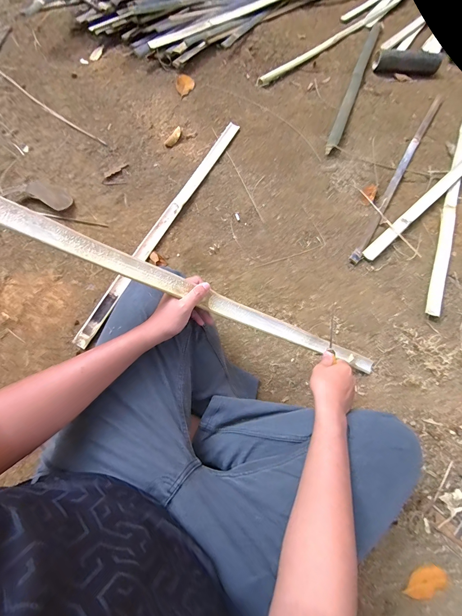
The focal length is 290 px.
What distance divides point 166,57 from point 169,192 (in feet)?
2.072

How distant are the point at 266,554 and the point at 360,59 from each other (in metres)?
1.676

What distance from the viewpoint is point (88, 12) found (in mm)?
1195

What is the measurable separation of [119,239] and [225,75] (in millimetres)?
844

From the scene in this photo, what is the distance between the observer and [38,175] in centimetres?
95.3

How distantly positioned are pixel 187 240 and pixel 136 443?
59.9 centimetres

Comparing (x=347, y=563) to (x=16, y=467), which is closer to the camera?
(x=347, y=563)

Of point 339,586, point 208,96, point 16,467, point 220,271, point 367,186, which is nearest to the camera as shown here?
point 339,586

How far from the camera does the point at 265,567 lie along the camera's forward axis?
1.257 ft

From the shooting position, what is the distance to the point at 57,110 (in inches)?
42.11

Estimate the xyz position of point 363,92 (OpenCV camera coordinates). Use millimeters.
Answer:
(512, -836, 1124)

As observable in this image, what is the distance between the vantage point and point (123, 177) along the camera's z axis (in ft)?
3.181

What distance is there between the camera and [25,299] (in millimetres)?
795

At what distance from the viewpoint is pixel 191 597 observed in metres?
0.283

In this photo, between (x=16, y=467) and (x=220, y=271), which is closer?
(x=16, y=467)

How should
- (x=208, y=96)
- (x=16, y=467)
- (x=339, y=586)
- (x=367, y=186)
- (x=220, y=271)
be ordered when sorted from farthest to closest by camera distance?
1. (x=208, y=96)
2. (x=367, y=186)
3. (x=220, y=271)
4. (x=16, y=467)
5. (x=339, y=586)

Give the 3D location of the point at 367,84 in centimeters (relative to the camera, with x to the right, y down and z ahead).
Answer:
(54.3, -89.1, 115.7)

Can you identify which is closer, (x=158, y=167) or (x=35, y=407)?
(x=35, y=407)

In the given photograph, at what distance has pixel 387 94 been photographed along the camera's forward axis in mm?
1151

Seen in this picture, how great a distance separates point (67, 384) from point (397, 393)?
72.7 centimetres

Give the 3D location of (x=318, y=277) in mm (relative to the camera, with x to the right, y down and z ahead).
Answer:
(251, -87, 834)

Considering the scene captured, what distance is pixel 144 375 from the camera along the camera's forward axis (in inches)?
19.35

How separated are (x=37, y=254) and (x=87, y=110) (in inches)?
24.27
